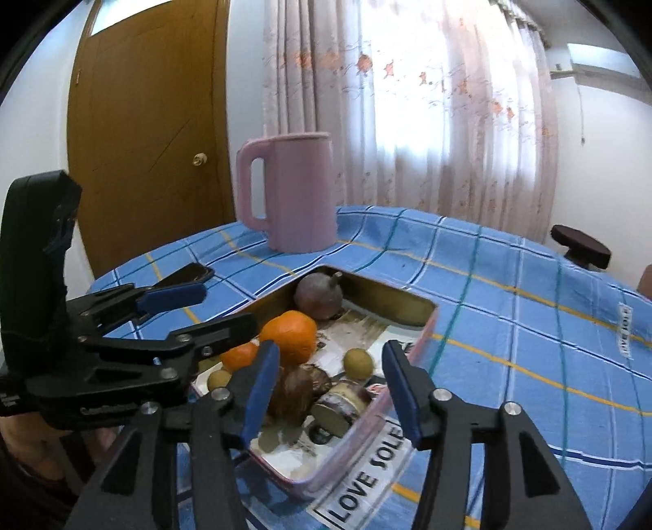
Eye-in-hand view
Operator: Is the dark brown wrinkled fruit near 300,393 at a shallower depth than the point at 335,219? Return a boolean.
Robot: True
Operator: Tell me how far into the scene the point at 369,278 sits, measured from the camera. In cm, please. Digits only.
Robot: 26.4
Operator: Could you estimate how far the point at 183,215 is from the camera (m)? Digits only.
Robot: 0.937
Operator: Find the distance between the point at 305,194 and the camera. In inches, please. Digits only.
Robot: 16.1
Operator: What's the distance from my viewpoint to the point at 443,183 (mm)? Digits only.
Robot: 1232
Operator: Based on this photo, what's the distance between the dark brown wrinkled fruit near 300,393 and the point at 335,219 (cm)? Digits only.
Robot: 36.5
